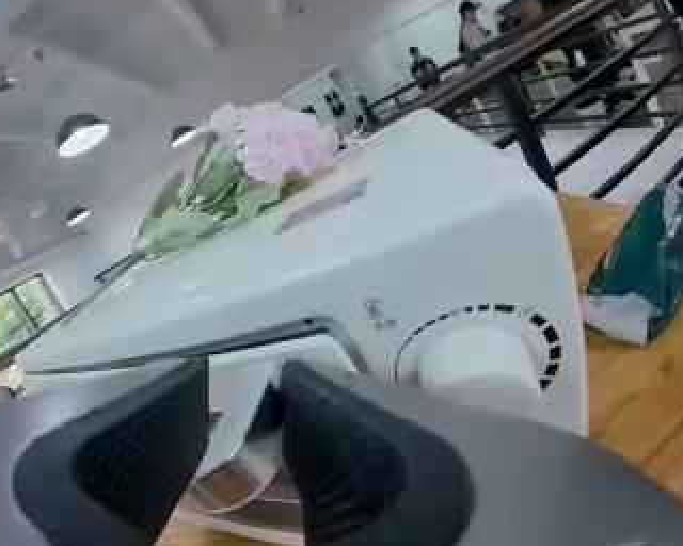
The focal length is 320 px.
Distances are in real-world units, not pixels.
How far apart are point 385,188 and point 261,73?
20.078 ft

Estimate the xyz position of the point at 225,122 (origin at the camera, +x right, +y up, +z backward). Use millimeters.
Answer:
(-92, 124, -234)

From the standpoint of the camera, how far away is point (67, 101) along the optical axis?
290.8cm

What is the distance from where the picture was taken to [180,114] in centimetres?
493.5

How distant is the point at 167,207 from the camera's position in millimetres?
229

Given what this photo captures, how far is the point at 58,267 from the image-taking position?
5.14m

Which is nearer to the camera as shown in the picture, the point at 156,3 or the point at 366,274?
the point at 366,274

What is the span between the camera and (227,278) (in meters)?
0.13

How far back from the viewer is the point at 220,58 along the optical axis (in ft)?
15.33

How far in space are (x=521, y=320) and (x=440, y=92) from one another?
37.21 inches

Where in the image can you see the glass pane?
[246,489]

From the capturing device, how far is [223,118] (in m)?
0.24

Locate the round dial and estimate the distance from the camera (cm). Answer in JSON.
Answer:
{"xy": [477, 350], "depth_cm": 9.9}

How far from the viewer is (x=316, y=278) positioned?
0.342 feet

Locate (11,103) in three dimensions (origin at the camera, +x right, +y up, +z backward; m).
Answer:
(-3.740, 1.871, -2.120)

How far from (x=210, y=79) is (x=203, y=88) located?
20.0 cm

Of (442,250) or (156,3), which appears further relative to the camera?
(156,3)

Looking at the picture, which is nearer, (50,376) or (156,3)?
(50,376)

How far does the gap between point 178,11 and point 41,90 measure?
6.965 feet
